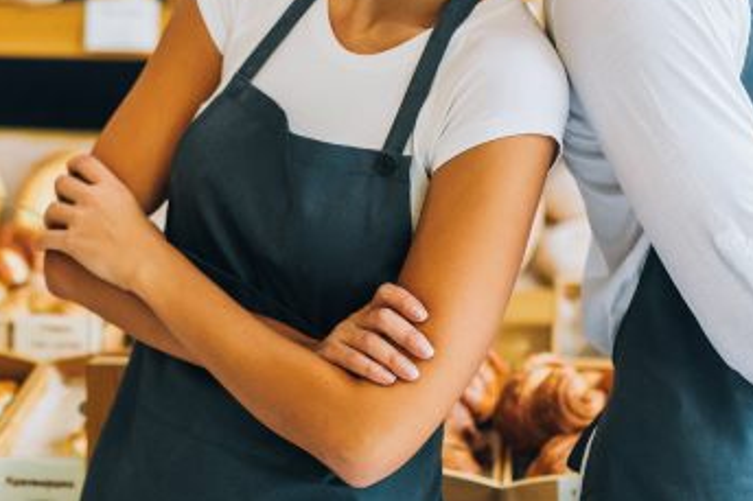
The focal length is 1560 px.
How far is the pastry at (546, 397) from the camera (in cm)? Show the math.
Edges: (496, 403), (605, 403)
True span ≈ 13.8 cm
Span in pixels = 605 - 496 = 109 px
Distance = focal length × true span / span in pixels = 1560 × 13.8 / 109 = 197.5 cm
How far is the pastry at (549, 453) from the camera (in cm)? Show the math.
Edges: (525, 476), (581, 434)
True span ≈ 8.4 cm
Span in pixels = √((581 - 525)² + (476 - 434)²) = 70 px
Distance = focal length × true span / span in pixels = 1560 × 8.4 / 70 = 187.2 cm
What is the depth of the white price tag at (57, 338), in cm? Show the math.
Edges: (10, 338), (104, 330)
True span ≈ 13.4 cm
Span in pixels = √((104 - 10)² + (338 - 330)²) = 94 px
Distance = focal length × true span / span in pixels = 1560 × 13.4 / 94 = 222.4 cm
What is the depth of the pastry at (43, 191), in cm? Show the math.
Edges: (66, 147), (22, 227)
True span ≈ 17.4 cm
Span in pixels = √((66 - 22)² + (227 - 147)²) = 91 px
Distance = focal length × true span / span in pixels = 1560 × 17.4 / 91 = 298.3 cm
